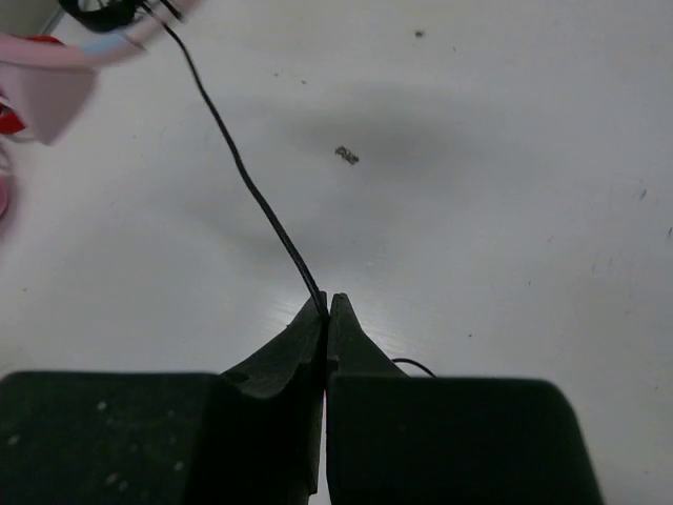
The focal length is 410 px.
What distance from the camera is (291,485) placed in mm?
69

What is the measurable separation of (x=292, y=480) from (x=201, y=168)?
1.443 feet

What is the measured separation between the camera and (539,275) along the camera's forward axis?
335 mm

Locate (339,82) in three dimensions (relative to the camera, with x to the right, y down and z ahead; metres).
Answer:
(-0.007, -0.186, 0.459)

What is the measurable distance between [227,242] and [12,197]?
0.326 m

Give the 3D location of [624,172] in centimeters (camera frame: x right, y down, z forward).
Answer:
(23.7, -6.6, 34.8)

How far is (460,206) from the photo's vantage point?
37.3 cm

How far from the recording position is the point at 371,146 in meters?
0.418

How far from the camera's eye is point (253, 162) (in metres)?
0.447

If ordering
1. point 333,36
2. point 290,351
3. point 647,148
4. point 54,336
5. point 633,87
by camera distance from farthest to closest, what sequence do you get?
point 333,36
point 54,336
point 633,87
point 647,148
point 290,351

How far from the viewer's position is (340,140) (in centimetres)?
43.0

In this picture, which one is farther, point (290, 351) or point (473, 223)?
point (473, 223)

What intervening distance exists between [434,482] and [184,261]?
1.408ft

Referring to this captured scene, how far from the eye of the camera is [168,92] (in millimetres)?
520

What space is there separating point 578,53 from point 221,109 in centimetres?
38.7

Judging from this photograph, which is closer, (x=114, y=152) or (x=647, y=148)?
(x=647, y=148)

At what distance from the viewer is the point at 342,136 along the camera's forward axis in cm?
43.1

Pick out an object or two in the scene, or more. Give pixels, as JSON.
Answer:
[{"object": "thin dark cable", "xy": [252, 189]}]
